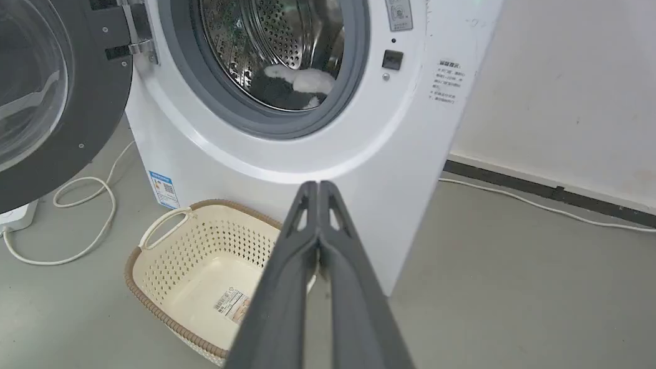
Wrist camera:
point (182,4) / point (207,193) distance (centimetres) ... 37
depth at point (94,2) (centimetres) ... 40
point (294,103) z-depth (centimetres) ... 60
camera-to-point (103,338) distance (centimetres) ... 54
